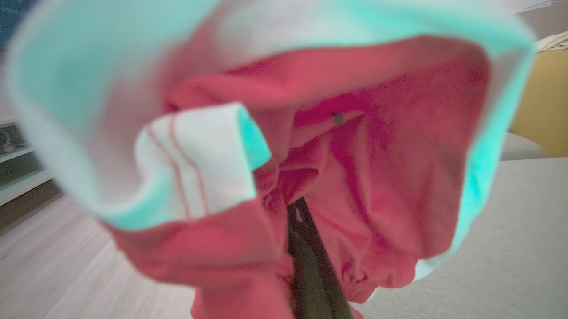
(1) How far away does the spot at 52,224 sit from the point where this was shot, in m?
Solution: 1.044
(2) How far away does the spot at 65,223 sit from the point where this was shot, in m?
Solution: 1.050
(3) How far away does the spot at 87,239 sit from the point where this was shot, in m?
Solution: 0.927
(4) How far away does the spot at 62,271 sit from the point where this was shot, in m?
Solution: 0.770
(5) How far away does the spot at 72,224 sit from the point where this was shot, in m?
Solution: 1.039
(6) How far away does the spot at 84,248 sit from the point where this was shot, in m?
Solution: 0.882
